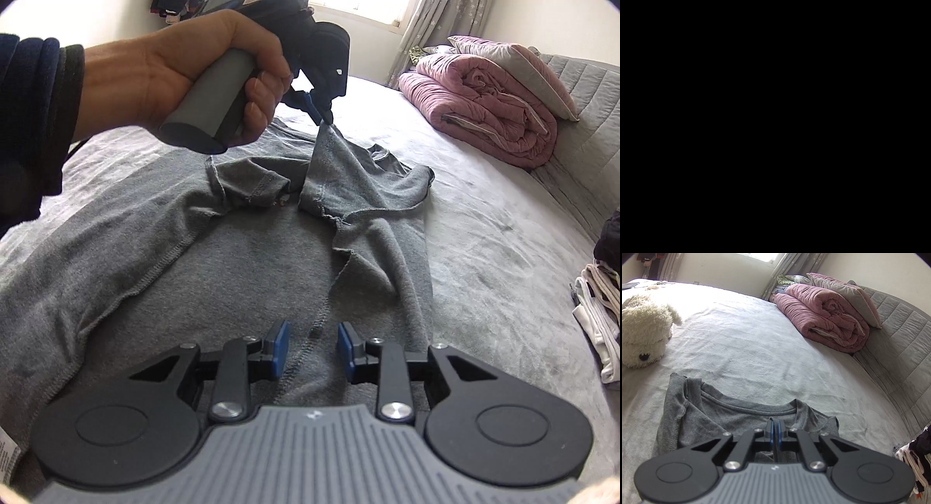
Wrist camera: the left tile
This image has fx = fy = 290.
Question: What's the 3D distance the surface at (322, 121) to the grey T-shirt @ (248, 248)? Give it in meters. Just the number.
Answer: 0.182

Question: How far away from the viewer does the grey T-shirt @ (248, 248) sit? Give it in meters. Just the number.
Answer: 0.210

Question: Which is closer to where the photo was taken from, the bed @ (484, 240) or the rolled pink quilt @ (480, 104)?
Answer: bed

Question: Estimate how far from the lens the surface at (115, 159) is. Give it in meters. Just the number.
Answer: 0.257

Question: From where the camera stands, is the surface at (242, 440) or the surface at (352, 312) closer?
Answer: surface at (242, 440)

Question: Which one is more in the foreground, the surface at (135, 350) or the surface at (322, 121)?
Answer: surface at (135, 350)

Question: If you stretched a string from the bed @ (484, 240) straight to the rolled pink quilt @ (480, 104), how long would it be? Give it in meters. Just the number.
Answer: 0.711

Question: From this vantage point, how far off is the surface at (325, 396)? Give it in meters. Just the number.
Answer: 0.143

